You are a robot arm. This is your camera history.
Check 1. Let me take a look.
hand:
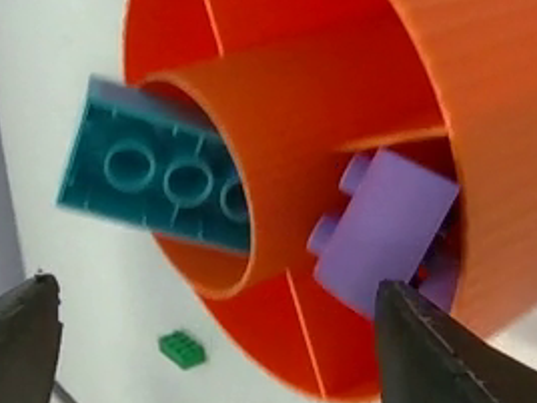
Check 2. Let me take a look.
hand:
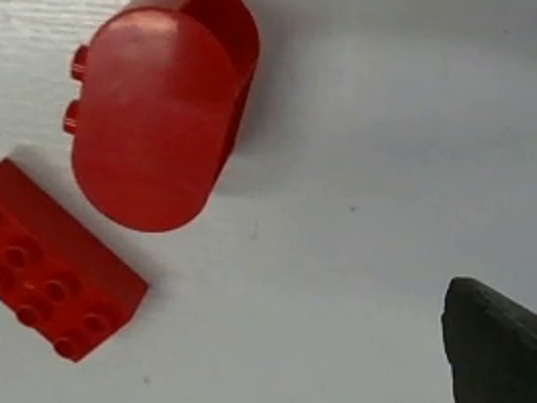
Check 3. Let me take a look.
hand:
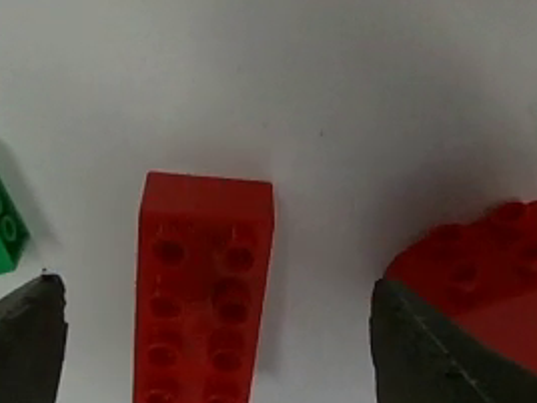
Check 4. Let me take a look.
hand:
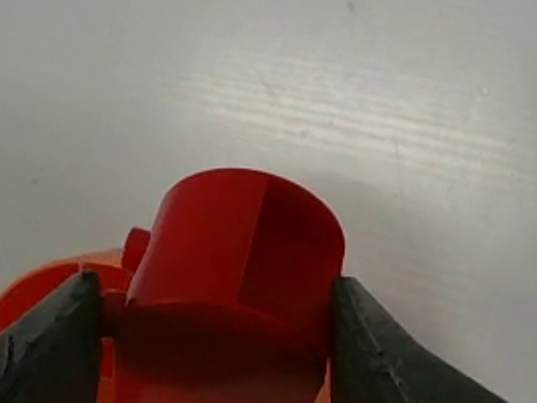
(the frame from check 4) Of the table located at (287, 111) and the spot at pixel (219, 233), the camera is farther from the table located at (287, 111).
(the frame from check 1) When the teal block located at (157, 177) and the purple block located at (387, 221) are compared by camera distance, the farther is the teal block.
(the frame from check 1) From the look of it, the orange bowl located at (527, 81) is 176mm from the camera.
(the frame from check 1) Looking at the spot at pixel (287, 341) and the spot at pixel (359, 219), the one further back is the spot at pixel (287, 341).
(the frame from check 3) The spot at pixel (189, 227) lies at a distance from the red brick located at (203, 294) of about 19mm.
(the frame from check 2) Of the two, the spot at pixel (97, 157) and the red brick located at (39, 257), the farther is the red brick located at (39, 257).
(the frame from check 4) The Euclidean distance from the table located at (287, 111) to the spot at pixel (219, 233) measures 223mm.
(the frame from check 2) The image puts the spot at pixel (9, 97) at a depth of 238mm.
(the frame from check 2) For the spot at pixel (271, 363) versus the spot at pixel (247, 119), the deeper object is the spot at pixel (271, 363).
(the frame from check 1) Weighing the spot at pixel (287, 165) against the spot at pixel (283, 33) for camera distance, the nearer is the spot at pixel (287, 165).
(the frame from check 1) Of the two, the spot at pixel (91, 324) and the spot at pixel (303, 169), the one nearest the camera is the spot at pixel (303, 169).
